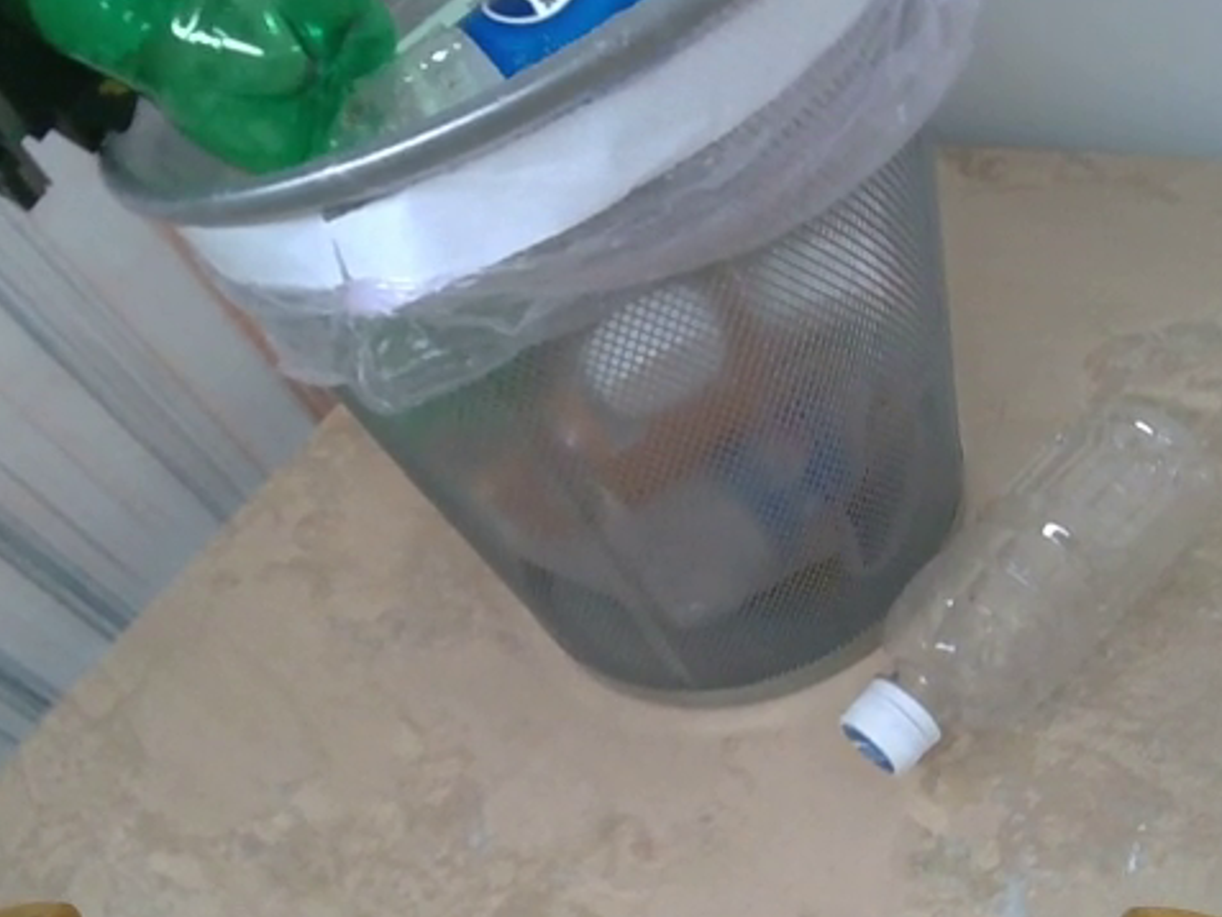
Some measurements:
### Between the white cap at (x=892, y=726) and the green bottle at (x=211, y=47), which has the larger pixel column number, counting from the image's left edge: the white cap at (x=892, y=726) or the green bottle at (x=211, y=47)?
The white cap.

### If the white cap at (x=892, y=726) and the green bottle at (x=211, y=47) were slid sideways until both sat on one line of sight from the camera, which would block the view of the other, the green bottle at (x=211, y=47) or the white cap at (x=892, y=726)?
The green bottle.

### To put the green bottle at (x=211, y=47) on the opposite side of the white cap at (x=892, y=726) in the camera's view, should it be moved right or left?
Right.

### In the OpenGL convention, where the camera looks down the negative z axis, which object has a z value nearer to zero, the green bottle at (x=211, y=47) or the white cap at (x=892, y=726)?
The green bottle.

